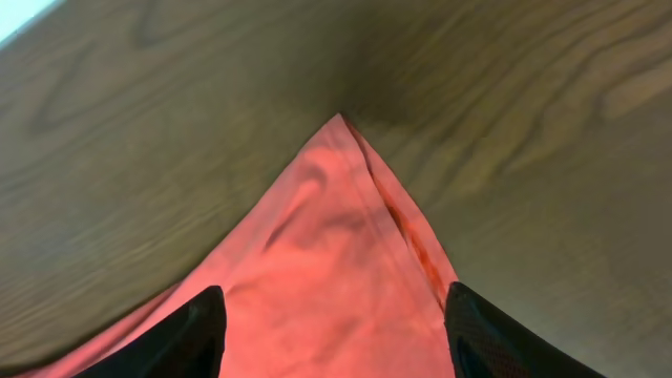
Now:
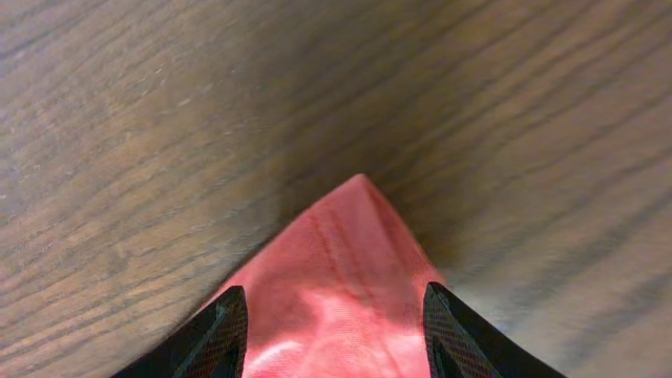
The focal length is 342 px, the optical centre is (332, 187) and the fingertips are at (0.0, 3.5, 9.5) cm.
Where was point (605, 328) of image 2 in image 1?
[454, 172]
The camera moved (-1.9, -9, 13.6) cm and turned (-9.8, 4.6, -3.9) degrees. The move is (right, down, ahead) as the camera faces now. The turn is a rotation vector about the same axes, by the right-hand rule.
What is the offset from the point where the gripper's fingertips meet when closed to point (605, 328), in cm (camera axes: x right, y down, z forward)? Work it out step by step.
Match in image 1: (454, 172)
Lens distortion: small
Corrected for the turn = (454, 172) rotated by (9.8, -4.6, 3.9) degrees = (429, 121)
Disparity in y = 121 - 328 = -207 px
Pixels from centre = 121 - 187 = -66 px
Depth = (focal length * move down - pixels from centre * move ahead) / disparity = (342 * (-9) - (-66) * 13.6) / (-207) = (-3078 - (-897.6)) / (-207) = -2180.4 / (-207) = 10.5 cm
Right of the camera = (x - centre x) * depth / focal length = (605 - 332) * 10.5 / 342 = 8.4 cm
Down from the camera = (y - centre y) * depth / focal length = (328 - 187) * 10.5 / 342 = 4.3 cm
From the fingertips = (right, down, depth) - fingertips = (8.4, 4.3, 10.5) - (0.0, 3.5, 9.5) = (8.4, 0.8, 1.0) cm
Between the fingers? no
